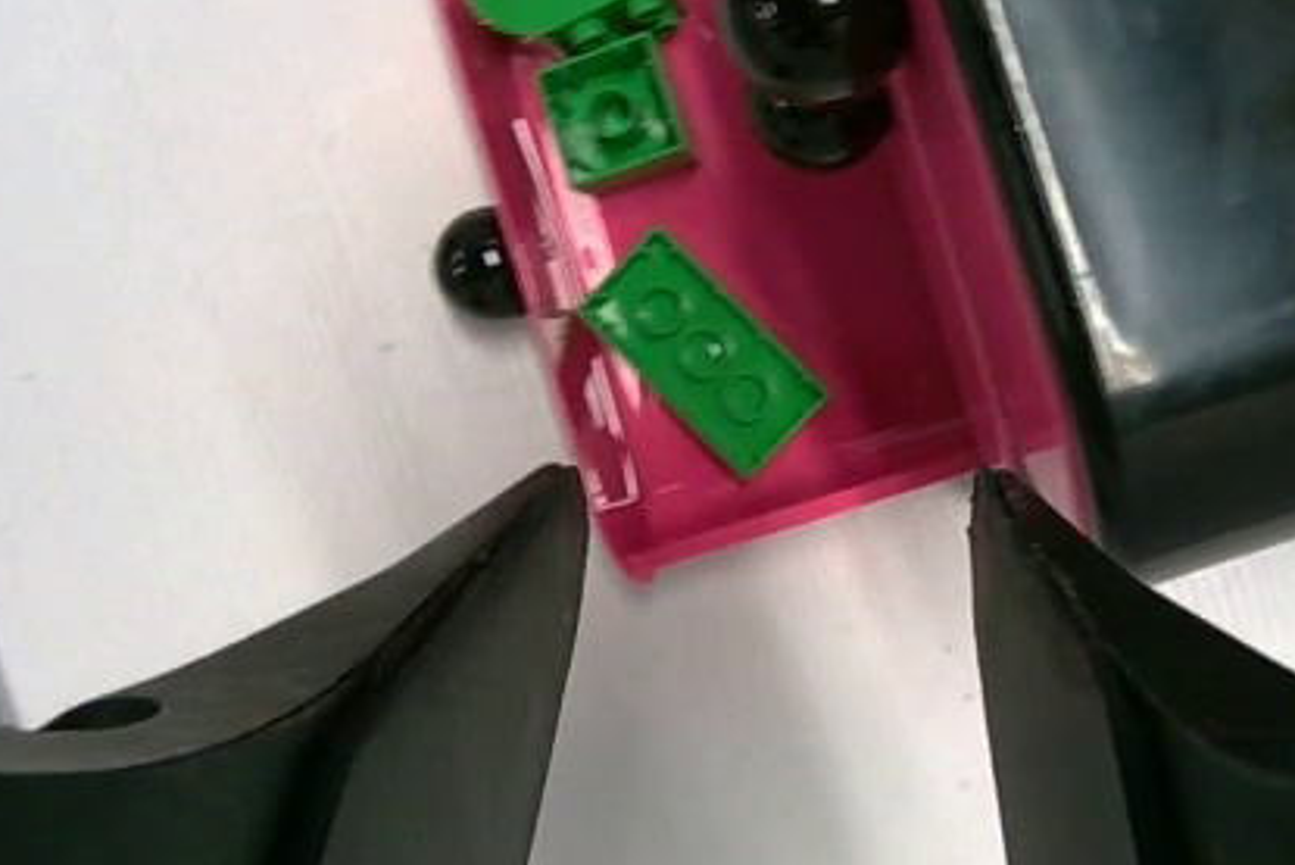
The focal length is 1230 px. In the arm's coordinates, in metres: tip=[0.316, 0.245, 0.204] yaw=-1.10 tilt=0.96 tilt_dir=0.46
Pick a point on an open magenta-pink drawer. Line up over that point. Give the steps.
Open magenta-pink drawer: at (878, 266)
Where the gripper would land: (798, 472)
Offset right in the picture ~ 0.021 m
Offset up in the picture ~ 0.054 m
Picture right, in the arm's axes = (cos(yaw), sin(yaw)) = (cos(-1.10), sin(-1.10)) = (0.454, -0.891)
Picture up, in the arm's axes = (-sin(yaw), cos(yaw)) = (0.891, 0.454)
Move = offset right * picture right + offset up * picture up = 0.021 * (0.454, -0.891) + 0.054 * (0.891, 0.454) = (0.058, 0.006) m
Target = tip + move = (0.316, 0.245) + (0.058, 0.006) = (0.374, 0.251) m
Length of the move = sqrt(0.058**2 + 0.006**2) = 0.058 m
Lined up already (within 0.02 m)? 0.058 >= 0.02, so no
